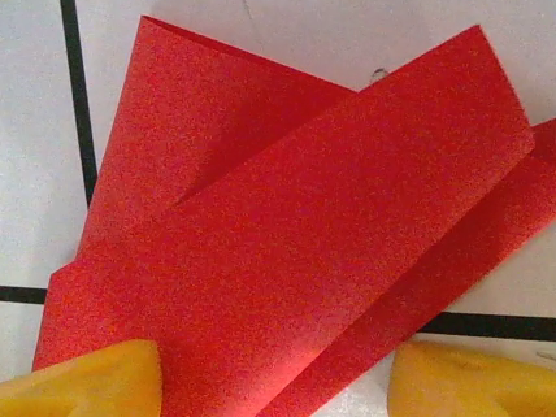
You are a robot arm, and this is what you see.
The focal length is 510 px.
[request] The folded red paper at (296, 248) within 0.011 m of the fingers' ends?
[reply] no
